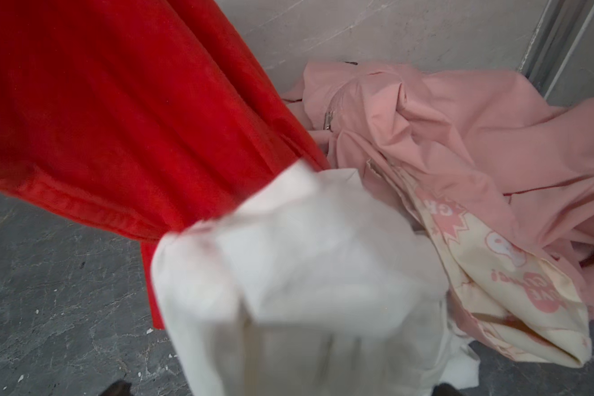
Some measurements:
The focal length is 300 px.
Which side edge of the frame is the cloth at <572, 207> closest to: left or right?
right
Compared with the left side of the image, does the right side show more or less of the cloth at <572, 207>?
more
